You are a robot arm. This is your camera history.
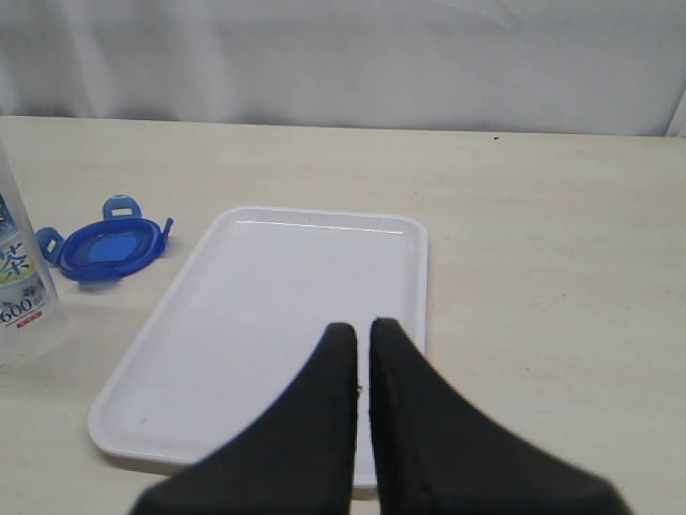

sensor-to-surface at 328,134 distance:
697 mm
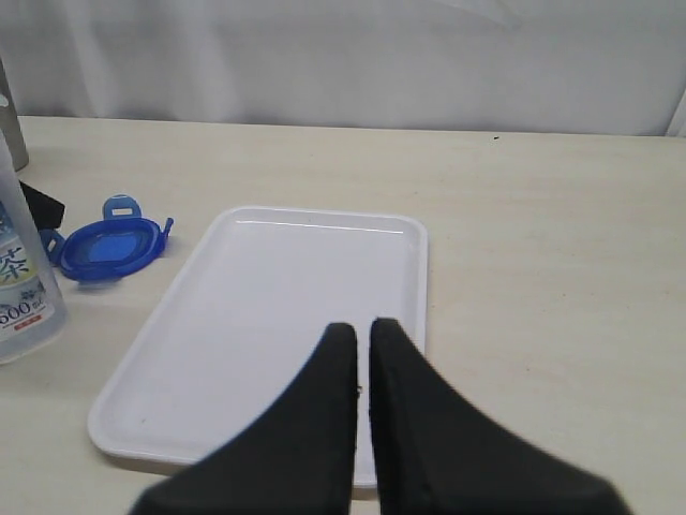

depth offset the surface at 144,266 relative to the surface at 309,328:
69 mm
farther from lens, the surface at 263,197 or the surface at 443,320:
the surface at 263,197
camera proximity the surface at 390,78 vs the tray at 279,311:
the tray at 279,311
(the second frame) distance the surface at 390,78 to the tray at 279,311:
383 mm
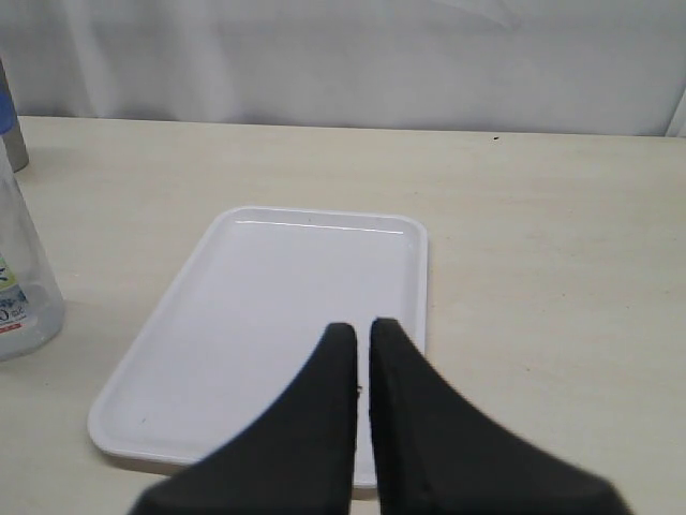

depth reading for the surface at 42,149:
673 mm
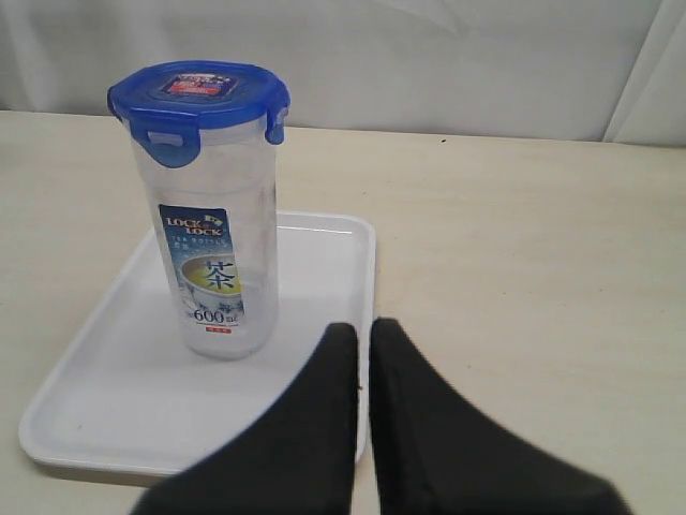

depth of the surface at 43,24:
676 mm
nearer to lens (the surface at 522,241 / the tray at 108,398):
the tray at 108,398
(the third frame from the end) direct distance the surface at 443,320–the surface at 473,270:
70 mm
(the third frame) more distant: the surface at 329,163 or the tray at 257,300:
the surface at 329,163
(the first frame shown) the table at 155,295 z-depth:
437 mm
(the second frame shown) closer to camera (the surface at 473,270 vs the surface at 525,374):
the surface at 525,374
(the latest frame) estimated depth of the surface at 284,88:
291 mm
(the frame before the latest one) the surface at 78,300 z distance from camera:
434 mm
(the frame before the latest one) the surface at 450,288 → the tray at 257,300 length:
158 mm
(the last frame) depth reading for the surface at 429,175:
611 mm
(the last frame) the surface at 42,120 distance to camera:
708 mm
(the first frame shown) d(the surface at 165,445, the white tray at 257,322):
112 mm
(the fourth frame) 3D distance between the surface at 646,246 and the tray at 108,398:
476 mm
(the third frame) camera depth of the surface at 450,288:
436 mm
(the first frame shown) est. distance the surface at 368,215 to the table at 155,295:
204 mm
